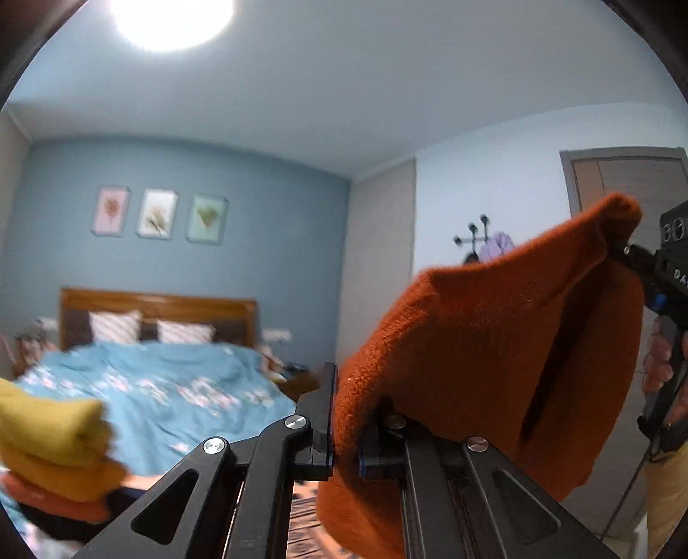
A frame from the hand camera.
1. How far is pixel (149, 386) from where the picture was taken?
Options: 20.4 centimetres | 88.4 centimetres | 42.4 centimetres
88.4 centimetres
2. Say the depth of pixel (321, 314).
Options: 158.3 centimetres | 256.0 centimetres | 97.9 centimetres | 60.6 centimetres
256.0 centimetres
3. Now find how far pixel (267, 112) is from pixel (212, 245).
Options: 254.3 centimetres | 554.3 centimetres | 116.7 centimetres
116.7 centimetres
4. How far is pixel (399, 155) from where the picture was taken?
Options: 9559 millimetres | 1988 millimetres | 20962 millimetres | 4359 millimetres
1988 millimetres
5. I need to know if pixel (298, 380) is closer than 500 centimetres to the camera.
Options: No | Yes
Yes
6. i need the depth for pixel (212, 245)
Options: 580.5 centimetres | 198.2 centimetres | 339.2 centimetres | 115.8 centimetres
198.2 centimetres
